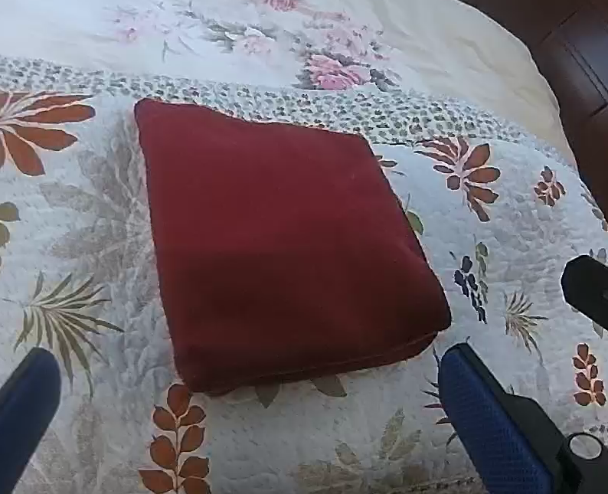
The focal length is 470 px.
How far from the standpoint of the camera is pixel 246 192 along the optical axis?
0.40m

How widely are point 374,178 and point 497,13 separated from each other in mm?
1383

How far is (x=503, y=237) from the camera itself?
0.66 metres

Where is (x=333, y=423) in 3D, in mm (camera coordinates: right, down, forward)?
(28, 151, 385)

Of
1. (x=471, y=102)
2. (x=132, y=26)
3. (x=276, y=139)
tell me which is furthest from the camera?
(x=471, y=102)

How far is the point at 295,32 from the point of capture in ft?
3.40

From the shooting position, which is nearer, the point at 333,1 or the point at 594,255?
the point at 594,255

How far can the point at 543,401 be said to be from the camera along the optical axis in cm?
56.8

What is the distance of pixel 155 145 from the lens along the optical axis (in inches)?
16.48

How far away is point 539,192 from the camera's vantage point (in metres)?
0.70

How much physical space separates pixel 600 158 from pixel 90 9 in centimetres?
135.7

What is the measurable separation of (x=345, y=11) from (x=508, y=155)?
0.67m

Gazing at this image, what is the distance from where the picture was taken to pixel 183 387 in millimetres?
359

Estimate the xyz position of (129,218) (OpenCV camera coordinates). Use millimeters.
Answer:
(-166, -26, 426)

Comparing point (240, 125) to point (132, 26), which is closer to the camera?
point (240, 125)

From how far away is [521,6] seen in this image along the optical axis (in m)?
1.34

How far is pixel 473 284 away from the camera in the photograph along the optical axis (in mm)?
554

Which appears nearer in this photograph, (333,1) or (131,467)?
(131,467)

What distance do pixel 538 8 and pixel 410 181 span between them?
3.969 ft

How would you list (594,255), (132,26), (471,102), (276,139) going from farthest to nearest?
(471,102) > (132,26) > (594,255) > (276,139)

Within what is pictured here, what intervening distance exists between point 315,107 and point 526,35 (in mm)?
1057

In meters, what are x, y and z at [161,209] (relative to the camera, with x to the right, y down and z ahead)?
(-0.117, -0.031, 0.375)

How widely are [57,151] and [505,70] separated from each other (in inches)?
44.91
